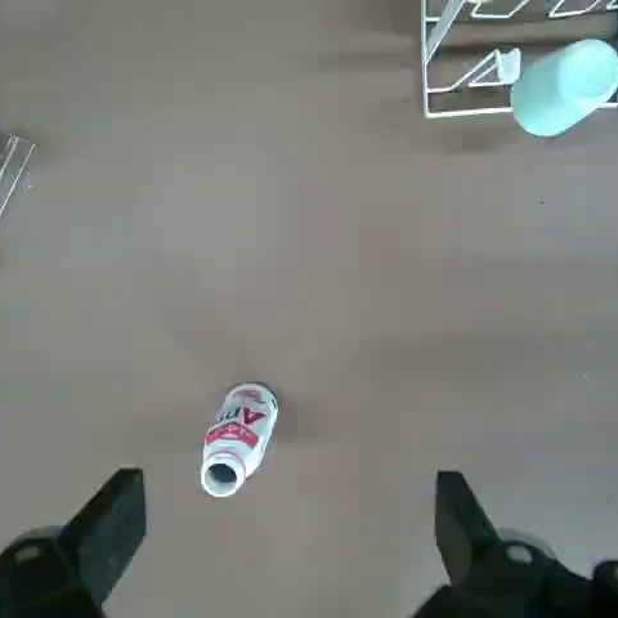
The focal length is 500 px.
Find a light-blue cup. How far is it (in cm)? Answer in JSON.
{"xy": [573, 80], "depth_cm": 42.5}
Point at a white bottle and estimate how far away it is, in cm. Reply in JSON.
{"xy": [236, 443], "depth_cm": 47.3}
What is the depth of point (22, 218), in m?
0.605
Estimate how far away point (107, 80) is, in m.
0.580
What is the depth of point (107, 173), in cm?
59.6
